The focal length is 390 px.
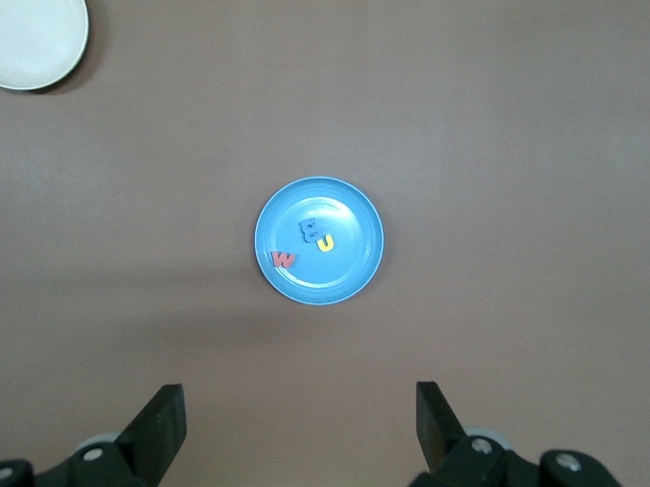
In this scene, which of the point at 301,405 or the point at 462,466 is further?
the point at 301,405

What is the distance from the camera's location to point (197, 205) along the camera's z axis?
61.3cm

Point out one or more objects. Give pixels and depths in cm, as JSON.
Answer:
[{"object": "sky blue plate", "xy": [350, 267], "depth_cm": 62.5}, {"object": "cream-white plate", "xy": [30, 46], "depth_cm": 57.4}]

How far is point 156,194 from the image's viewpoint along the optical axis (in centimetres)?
60.9

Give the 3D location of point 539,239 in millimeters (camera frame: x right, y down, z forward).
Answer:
(349, -9, 641)

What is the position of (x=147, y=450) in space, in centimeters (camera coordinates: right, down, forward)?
(-5.4, 6.3, 11.8)

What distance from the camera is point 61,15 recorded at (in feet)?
1.874

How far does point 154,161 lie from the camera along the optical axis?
23.79 inches

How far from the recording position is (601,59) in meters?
0.619

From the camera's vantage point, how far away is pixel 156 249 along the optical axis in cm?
61.6

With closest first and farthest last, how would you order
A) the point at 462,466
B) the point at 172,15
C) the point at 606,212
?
1. the point at 462,466
2. the point at 172,15
3. the point at 606,212

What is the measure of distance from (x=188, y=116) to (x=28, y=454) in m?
0.603

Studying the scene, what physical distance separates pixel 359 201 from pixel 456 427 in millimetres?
510

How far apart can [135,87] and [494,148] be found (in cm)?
56.6

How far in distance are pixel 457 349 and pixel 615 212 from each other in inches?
13.63

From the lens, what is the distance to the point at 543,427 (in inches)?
26.38

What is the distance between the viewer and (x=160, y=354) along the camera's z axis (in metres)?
0.631

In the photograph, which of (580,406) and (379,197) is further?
(580,406)
